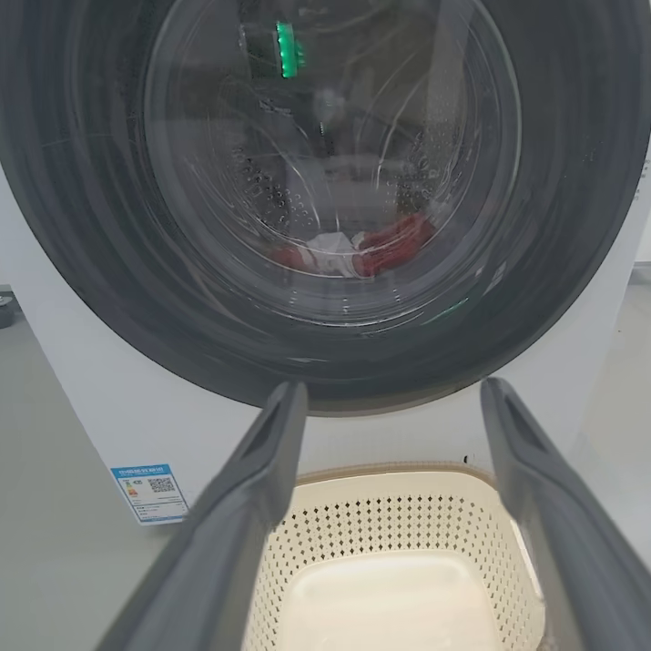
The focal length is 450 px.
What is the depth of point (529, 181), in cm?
36.6
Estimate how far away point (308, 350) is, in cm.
41.9
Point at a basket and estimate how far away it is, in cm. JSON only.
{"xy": [396, 567], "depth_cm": 49.2}
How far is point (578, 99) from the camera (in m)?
0.33
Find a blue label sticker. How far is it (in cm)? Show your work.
Location: (149, 488)
Edge pixels: (128, 502), (175, 480)
Size in the image = sqrt((175 - 128)^2 + (502 - 480)^2) = 52 px
Actual size: about 6.6 cm
Distance = focal length * actual size / size in the image = 450 * 6.6 / 52 = 57.1 cm
